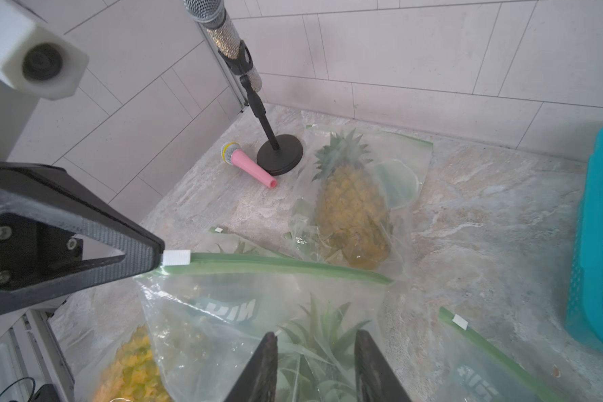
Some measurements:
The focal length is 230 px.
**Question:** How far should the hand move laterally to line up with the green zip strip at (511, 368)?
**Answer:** 228 millimeters to the right.

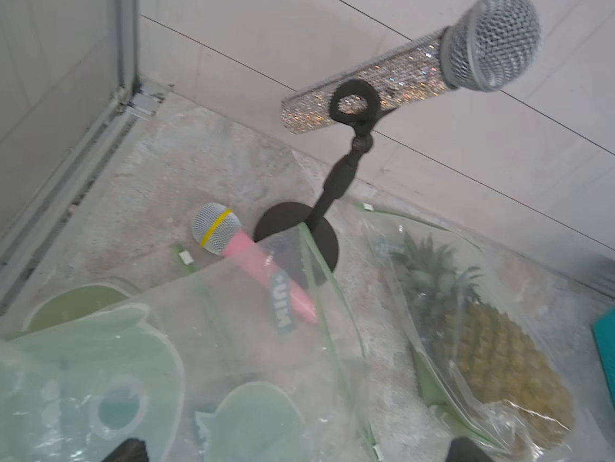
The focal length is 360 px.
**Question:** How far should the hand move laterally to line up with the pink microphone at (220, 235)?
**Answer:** 85 millimeters to the left.

